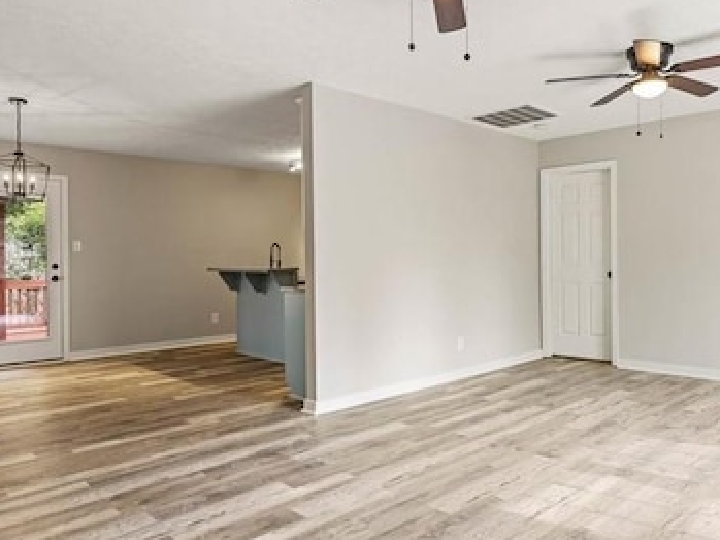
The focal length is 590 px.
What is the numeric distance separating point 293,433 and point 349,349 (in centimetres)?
94

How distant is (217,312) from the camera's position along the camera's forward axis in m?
8.99

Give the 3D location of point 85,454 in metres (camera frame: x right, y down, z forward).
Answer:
(-1.69, 1.16, 3.98)

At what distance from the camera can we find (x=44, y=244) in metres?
7.61

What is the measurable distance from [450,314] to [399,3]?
323cm

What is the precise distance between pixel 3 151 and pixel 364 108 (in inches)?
183

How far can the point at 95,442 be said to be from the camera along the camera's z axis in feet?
13.9

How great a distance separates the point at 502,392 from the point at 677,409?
4.72 feet

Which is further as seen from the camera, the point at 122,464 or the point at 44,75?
the point at 44,75

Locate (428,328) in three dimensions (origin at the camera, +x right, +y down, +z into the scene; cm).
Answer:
(67, 55, 550)

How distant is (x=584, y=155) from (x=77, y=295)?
6.37 m

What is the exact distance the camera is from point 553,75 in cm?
433

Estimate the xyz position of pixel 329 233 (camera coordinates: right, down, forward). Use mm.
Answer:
(-218, -291, 4772)

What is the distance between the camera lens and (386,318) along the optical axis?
5183mm

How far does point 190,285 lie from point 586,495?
22.6ft

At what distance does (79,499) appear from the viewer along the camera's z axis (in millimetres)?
3234

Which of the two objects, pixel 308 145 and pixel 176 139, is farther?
pixel 176 139

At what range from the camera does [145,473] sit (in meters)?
3.57

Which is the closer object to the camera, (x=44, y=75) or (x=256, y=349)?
(x=44, y=75)

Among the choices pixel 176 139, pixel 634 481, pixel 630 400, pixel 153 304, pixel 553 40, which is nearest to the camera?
pixel 634 481

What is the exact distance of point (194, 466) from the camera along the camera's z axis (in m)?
3.63

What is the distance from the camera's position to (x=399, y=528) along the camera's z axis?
266 cm

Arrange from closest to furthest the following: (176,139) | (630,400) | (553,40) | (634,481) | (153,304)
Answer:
(634,481) → (553,40) → (630,400) → (176,139) → (153,304)
